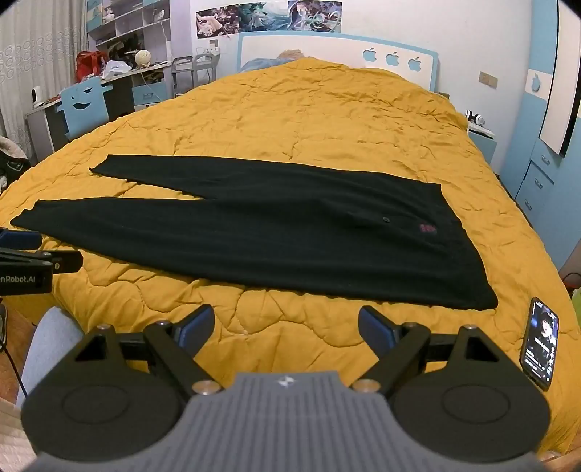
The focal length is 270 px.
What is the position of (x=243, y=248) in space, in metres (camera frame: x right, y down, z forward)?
(-0.054, 0.007, 0.337)

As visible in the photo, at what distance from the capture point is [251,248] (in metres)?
0.337

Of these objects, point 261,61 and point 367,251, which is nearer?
point 367,251

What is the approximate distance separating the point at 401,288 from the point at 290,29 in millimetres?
2088

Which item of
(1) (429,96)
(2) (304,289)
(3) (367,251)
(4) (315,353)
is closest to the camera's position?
(4) (315,353)

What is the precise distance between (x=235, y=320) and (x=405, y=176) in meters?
0.515

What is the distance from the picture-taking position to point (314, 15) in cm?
144.9

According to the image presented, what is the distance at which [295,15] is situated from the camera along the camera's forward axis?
148.0 centimetres

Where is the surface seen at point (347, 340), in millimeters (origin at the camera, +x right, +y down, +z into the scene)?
(62, 99, 259)

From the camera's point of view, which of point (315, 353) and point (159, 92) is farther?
point (159, 92)

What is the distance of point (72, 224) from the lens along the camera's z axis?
368mm

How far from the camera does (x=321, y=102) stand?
115.8cm

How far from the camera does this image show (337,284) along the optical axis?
11.88 inches

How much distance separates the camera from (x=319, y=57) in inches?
64.16

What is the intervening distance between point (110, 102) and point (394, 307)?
2.465 meters

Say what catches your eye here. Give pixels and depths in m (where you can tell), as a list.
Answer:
- blue chair [85,102]: 1.324 m
- small red label [427,228]: 0.410 m
- phone [541,349]
- headboard [338,51]: 1.567 m

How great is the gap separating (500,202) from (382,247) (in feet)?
1.465

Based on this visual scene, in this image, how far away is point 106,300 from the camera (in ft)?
0.908
